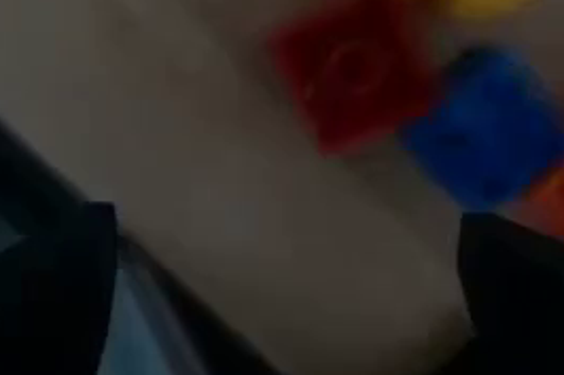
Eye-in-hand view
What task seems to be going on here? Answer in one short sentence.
The gripper seems to be moving in to pick up or sort toy bricks.
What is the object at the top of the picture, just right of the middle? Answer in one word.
Brick
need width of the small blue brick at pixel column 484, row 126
roughly 3.5 centimetres
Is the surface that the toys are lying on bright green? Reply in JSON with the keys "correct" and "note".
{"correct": false, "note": "The surface is a dull greyish brown, not bright green."}
